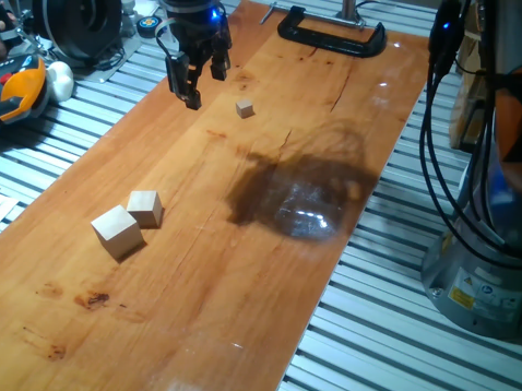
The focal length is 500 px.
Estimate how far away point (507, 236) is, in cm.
66.1
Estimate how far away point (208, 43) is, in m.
0.779
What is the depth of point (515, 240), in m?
0.656
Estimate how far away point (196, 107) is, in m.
0.811
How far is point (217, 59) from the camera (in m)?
0.844
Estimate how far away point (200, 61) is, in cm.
76.6
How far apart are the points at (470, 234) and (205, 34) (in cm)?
47.0
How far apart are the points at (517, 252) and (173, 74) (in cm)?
54.1
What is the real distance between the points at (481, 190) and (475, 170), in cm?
3.9
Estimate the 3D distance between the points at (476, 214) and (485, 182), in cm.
4.6
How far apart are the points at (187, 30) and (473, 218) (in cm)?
48.2
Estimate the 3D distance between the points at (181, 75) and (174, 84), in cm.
2.9
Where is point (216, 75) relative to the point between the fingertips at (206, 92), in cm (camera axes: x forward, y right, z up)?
2.4, 1.4, 3.3
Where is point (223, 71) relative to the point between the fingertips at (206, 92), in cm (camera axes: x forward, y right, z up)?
1.0, 2.7, 3.7
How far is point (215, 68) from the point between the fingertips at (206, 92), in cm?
4.7
